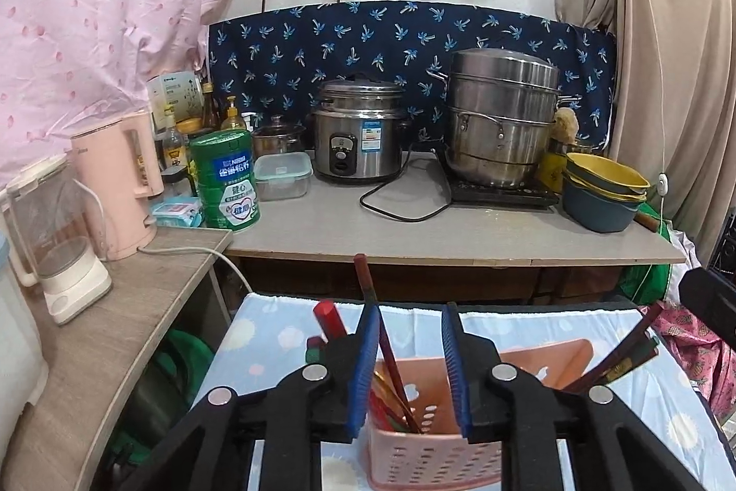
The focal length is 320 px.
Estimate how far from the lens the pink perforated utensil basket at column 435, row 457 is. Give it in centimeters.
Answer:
18.0cm or so.
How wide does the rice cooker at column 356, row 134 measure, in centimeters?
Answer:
roughly 21.8cm
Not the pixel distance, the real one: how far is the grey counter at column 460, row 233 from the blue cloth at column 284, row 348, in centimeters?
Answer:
About 40.2cm.
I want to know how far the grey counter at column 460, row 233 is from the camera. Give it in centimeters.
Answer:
That's 63.4cm.
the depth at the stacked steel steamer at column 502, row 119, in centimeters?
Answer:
Its depth is about 65.1cm.
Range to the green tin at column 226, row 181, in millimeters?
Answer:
It's roughly 525mm from the lens.
